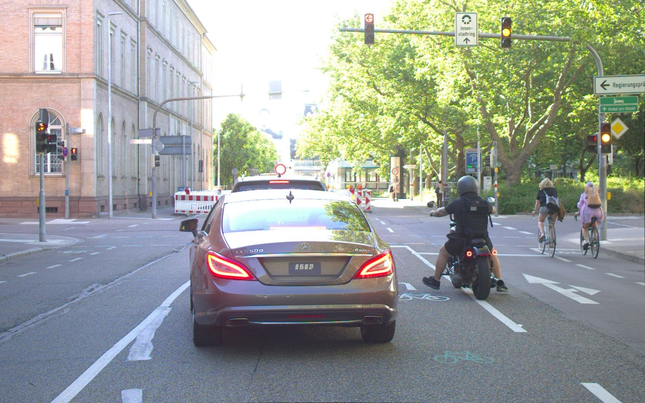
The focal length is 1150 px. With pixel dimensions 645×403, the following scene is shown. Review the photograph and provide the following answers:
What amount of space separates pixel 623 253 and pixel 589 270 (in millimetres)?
4742

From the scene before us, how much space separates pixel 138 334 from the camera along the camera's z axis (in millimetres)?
11728

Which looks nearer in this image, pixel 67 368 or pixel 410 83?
pixel 67 368

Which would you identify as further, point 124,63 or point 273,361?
point 124,63

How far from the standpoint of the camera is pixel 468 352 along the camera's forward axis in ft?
34.0

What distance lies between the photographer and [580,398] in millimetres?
8281

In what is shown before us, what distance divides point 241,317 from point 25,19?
4139 cm

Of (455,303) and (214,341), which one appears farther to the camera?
(455,303)

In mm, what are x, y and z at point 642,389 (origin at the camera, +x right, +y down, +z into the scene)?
(2432, 1438, 8695)

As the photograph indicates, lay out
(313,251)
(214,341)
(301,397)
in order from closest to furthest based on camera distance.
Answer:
(301,397), (313,251), (214,341)

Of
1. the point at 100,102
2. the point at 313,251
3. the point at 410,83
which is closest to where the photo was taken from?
the point at 313,251

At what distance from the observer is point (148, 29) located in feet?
198

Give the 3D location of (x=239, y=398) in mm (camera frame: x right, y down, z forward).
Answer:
(-570, 1400, 8055)

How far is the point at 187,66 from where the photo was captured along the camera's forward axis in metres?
75.1

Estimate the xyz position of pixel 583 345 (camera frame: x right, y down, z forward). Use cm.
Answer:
(250, 140, 1097)

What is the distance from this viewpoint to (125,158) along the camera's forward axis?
177 ft

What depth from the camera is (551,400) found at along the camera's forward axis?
8091 mm

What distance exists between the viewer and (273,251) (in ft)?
31.7

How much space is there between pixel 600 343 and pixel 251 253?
372cm

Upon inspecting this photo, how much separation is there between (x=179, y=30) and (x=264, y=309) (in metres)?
63.2

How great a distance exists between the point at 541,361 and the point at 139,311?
569cm

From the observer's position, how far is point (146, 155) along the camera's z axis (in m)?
60.0

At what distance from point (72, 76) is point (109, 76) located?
1.56 metres
